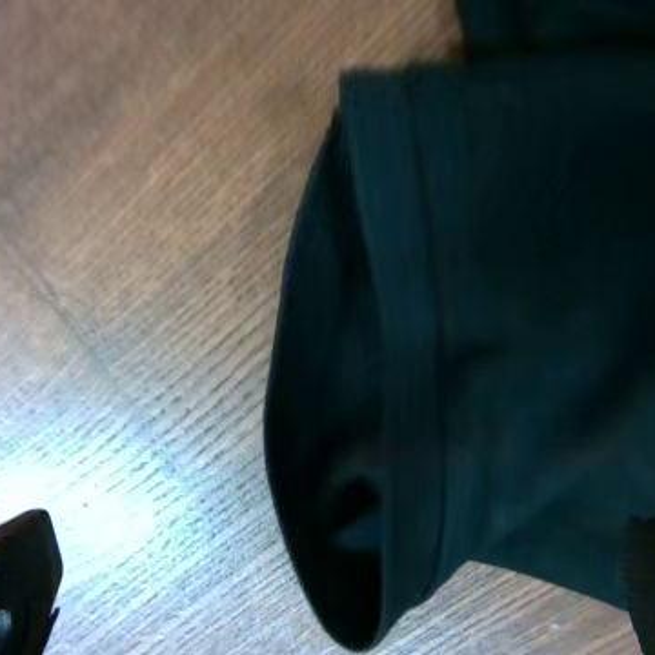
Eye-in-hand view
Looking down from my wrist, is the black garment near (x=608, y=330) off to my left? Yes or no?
no

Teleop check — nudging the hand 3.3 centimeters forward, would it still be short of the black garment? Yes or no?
yes

